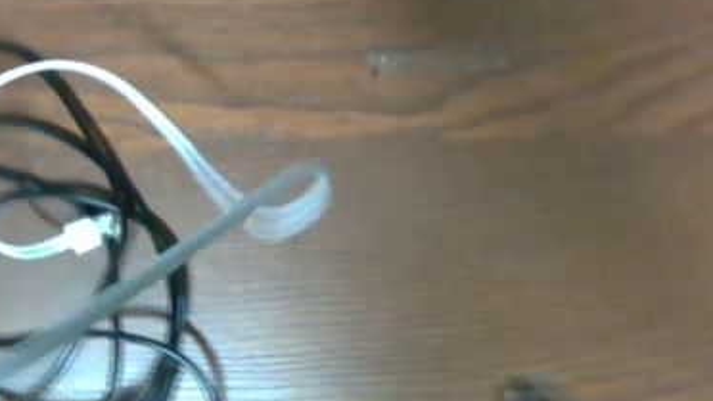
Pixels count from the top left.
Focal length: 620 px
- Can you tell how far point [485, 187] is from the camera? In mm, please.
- Close to 368 mm.
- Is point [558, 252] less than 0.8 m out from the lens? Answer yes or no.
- yes
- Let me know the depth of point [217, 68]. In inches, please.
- That's 13.6 in.
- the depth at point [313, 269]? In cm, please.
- Point [313, 269] sits about 35.3 cm away.
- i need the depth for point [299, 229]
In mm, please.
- About 352 mm.
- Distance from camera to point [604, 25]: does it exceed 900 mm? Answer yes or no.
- no
